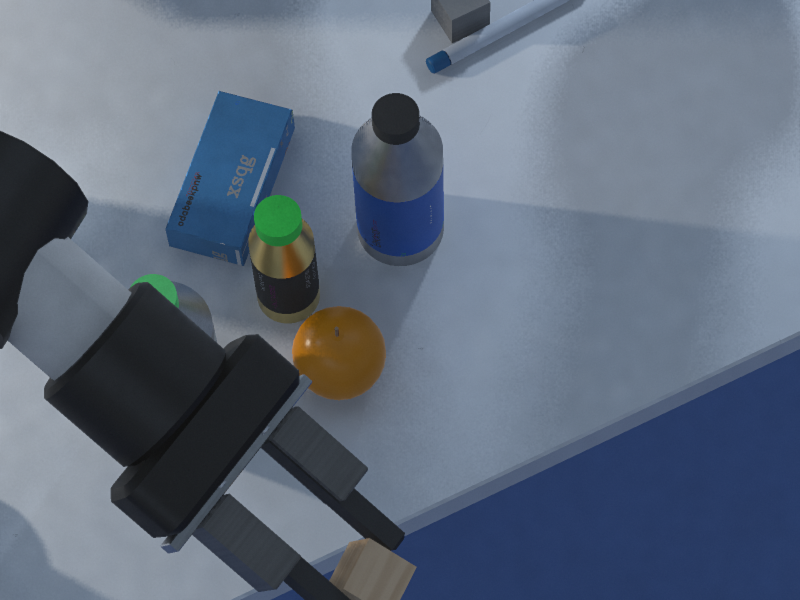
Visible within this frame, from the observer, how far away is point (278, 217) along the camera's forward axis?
1.577 meters

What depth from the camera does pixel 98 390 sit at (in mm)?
1154

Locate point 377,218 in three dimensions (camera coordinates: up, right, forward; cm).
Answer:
(5.3, -1.5, 163.3)

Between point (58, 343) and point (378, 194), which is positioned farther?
point (378, 194)

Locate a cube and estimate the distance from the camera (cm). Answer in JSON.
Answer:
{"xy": [371, 572], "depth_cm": 120.3}

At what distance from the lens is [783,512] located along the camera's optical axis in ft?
7.443

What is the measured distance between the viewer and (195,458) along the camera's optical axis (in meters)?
1.172

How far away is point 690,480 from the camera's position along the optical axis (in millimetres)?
2284

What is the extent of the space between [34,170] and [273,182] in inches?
22.35

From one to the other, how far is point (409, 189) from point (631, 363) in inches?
7.70

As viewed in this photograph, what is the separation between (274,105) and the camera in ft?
5.620

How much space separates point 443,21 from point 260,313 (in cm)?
25.3

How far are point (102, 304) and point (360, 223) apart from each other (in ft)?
1.705

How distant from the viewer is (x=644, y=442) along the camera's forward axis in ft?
7.549

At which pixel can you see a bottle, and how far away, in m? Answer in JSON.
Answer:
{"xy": [398, 183], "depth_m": 1.588}

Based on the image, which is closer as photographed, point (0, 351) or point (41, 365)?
point (41, 365)

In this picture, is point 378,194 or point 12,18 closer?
point 378,194

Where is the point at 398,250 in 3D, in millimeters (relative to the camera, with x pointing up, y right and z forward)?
(33, -1, 1667)

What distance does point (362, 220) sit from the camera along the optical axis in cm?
165.6
